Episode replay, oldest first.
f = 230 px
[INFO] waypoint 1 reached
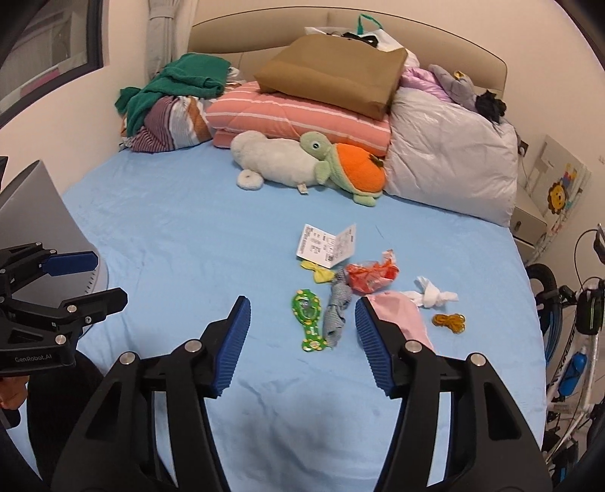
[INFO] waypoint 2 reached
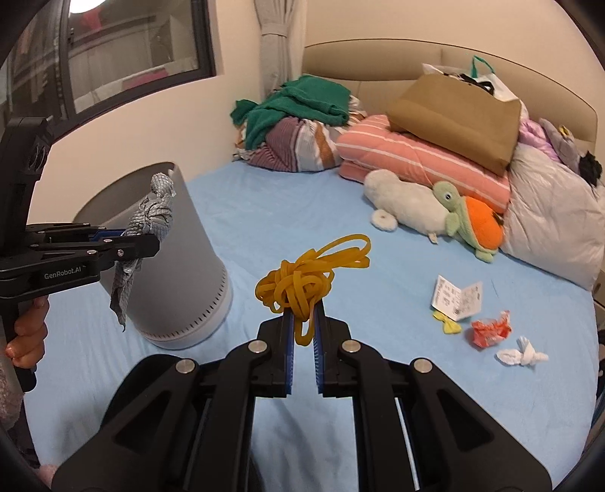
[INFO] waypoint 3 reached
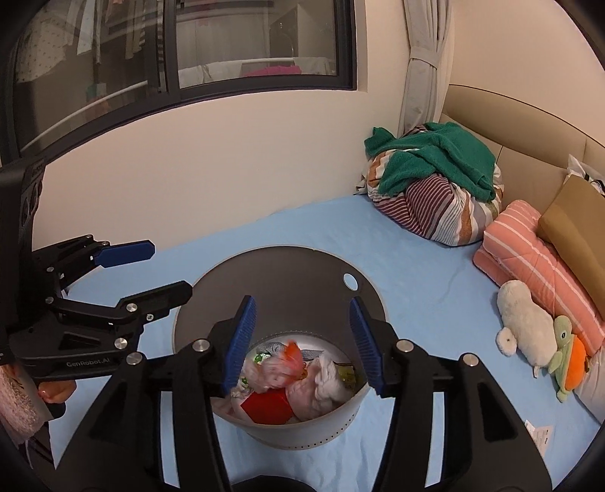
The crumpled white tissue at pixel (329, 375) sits 34 centimetres from the camera.
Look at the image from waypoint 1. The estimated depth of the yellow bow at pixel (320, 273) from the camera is 41 centimetres.
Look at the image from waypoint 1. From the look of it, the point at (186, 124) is 71 centimetres from the camera.
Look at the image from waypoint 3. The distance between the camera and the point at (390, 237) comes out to 78 centimetres.
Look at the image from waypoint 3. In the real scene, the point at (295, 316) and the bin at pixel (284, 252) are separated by 14 centimetres, point to point.
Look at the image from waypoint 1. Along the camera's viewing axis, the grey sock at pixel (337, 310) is 35 centimetres out.
